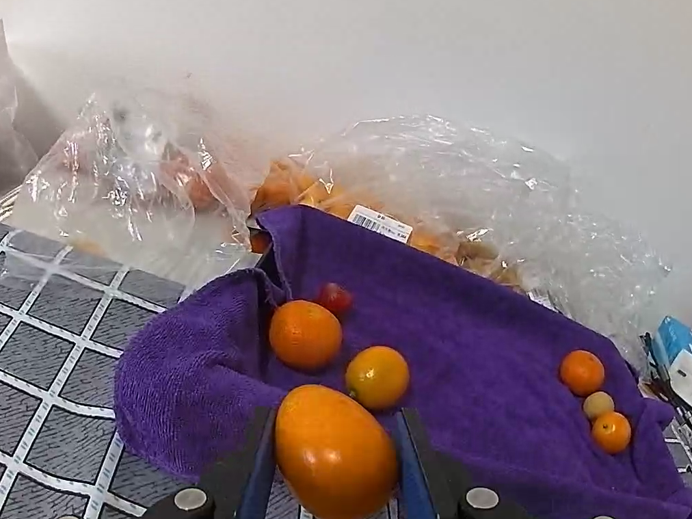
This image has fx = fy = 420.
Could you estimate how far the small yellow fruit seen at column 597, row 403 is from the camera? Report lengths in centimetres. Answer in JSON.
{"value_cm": 27.4}
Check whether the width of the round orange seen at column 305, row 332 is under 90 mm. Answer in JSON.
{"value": true}
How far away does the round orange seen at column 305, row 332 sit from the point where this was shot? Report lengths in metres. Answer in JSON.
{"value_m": 0.215}
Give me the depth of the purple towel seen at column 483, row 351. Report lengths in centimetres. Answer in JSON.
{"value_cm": 31.0}
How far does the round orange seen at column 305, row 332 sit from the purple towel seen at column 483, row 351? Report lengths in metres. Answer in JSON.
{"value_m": 0.162}
